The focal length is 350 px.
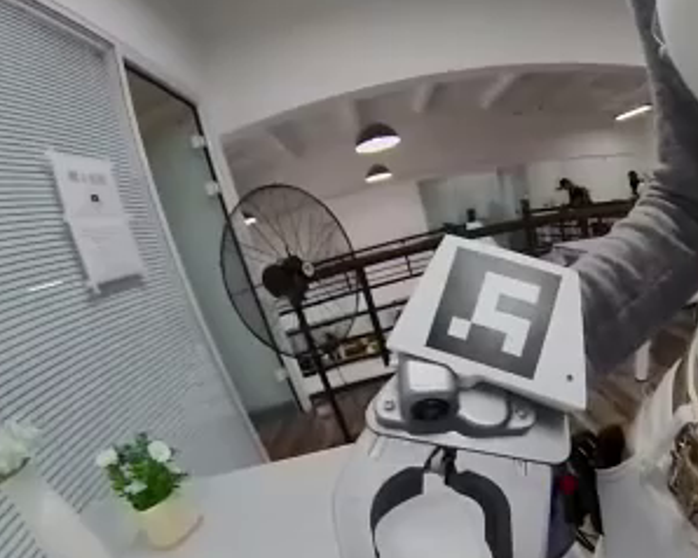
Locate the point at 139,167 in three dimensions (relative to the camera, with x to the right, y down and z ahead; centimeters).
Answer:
(-95.0, -55.0, 161.3)

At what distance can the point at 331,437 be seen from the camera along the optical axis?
2163 mm

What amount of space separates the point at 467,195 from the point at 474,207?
0.504 feet

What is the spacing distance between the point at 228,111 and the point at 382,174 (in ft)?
6.189

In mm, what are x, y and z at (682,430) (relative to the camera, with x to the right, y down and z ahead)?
(172, 65, 121)

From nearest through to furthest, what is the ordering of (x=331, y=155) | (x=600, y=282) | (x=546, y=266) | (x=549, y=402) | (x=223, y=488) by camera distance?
(x=549, y=402) < (x=546, y=266) < (x=600, y=282) < (x=223, y=488) < (x=331, y=155)

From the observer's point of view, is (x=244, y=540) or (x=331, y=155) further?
(x=331, y=155)

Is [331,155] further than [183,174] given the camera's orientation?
Yes

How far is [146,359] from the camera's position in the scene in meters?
1.263

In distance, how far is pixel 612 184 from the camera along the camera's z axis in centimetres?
379.9

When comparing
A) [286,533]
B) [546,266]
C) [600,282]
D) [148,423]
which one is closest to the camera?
[546,266]

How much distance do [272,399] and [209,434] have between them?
3.949 feet

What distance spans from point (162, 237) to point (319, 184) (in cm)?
268.0

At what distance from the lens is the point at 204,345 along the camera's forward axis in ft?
5.558

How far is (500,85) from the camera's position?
3322 millimetres

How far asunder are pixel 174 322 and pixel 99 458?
1097mm

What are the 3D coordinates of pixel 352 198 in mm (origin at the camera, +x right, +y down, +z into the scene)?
(30, -915, 4177)

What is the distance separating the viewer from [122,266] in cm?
129.8

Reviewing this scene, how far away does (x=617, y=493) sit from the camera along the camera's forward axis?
16.6 cm

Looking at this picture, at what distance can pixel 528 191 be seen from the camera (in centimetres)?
391.2

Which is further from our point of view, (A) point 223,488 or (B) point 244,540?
(A) point 223,488

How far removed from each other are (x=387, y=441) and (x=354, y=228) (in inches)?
162.51

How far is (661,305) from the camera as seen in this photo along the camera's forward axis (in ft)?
0.746
